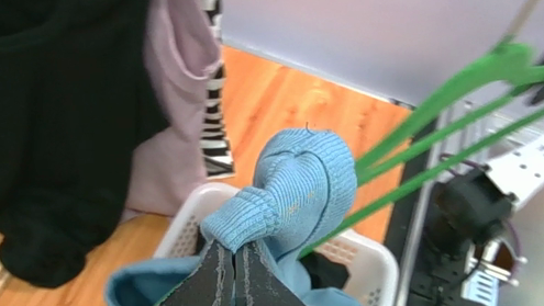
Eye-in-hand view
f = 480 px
The distance from the camera to the point at (x=26, y=93) is 43 cm.
In this image, the depth of the point at (x=146, y=171) is roughly 56 cm.
The actual distance between the point at (x=50, y=153) and the point at (x=246, y=160) is close to 33 cm.
The depth of the point at (x=84, y=193) is 53 cm.
The additional distance from the camera to the point at (x=330, y=269), beyond the point at (x=112, y=59), is 15 cm.
Seen from the camera, the point at (x=50, y=153) lies at a depth of 50 cm.
